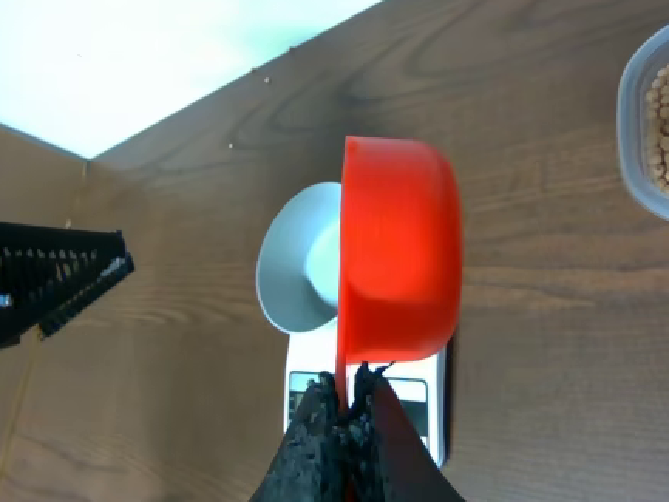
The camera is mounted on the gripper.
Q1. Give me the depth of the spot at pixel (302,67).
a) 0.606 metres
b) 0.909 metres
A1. a

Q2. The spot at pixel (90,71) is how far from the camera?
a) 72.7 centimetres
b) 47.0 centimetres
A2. a

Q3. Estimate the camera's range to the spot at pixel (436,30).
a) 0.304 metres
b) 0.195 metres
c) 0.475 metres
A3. c

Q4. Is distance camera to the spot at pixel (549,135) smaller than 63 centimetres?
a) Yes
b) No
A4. a

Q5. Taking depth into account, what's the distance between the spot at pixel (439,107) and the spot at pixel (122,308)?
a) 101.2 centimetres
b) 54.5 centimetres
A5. b

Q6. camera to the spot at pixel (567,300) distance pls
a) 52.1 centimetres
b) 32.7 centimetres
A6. b

